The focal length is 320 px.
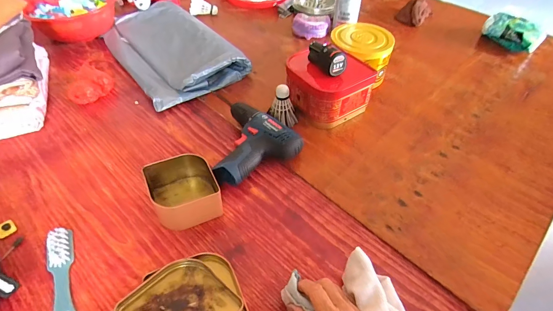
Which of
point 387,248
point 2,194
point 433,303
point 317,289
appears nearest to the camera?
point 317,289

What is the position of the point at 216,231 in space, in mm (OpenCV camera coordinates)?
(-91, 116, 487)

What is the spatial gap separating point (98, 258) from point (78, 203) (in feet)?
0.369

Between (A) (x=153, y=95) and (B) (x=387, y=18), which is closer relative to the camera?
(A) (x=153, y=95)

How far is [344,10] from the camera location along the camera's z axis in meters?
0.831

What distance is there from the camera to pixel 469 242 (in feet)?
1.590

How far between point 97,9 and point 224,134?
0.536m

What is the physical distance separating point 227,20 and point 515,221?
0.870m

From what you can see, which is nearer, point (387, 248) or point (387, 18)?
point (387, 248)

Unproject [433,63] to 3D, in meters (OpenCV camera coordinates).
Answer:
(0.395, -0.233, 0.801)

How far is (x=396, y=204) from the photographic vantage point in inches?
20.59

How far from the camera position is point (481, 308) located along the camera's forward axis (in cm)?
42.0

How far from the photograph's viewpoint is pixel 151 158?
0.587m

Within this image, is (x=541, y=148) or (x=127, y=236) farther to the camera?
(x=541, y=148)

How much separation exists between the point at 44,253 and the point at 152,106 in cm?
33.7

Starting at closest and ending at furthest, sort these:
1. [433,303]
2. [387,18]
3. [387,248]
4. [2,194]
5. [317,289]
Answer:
[317,289] → [433,303] → [387,248] → [2,194] → [387,18]

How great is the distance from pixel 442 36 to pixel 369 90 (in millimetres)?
422

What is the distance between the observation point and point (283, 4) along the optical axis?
3.315 ft

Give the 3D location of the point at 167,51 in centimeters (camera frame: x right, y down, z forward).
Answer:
(-26.9, -25.6, 78.4)

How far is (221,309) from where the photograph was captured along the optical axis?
34.8cm

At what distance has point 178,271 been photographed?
37.3 centimetres

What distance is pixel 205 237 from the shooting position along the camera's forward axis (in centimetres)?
48.0

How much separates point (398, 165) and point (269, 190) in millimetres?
240
